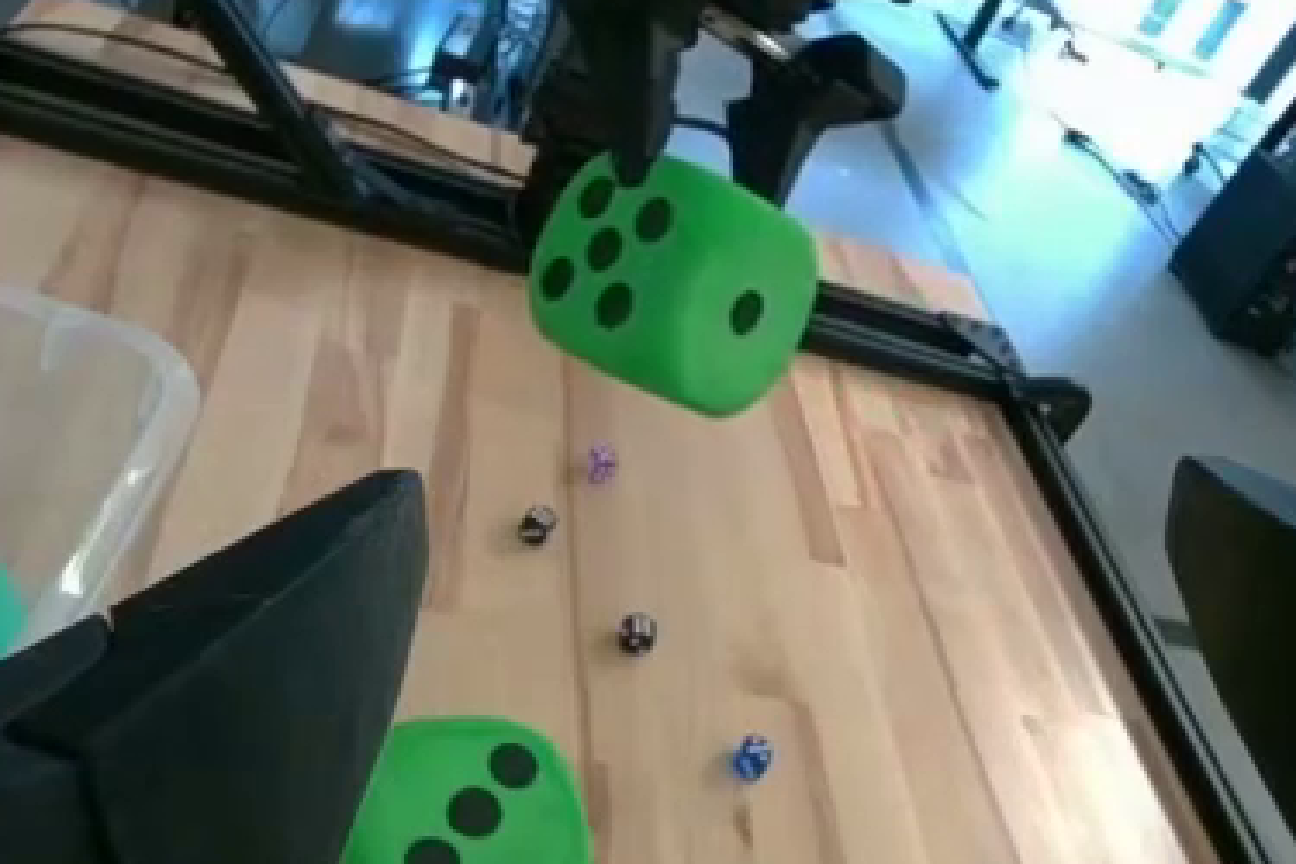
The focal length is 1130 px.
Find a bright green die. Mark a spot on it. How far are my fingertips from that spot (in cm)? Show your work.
Where the fingertips would meet: at (828, 527), depth ≈ 10.9 cm
Bright green die: at (675, 267), depth ≈ 38.2 cm
Ahead = object depth - fingertip depth = 38.2 - 10.9 = 27.3 cm
Right of the fingertips ≈ -2.5 cm
Down from the fingertips ≈ -4.1 cm
Straight-line distance = sqrt(ahead^2 + right^2 + down^2) = sqrt(27.3^2 + (-2.5)^2 + (-4.1)^2) = 27.7 cm
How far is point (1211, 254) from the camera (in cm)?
379.6
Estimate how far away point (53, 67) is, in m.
0.67
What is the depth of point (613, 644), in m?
0.53
